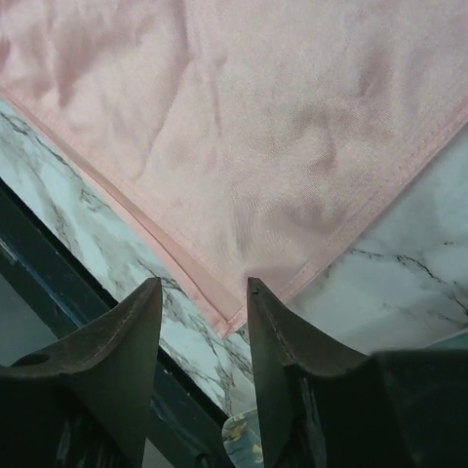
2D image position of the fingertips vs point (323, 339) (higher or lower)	higher
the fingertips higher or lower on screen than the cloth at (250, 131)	lower
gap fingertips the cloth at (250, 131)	7 cm
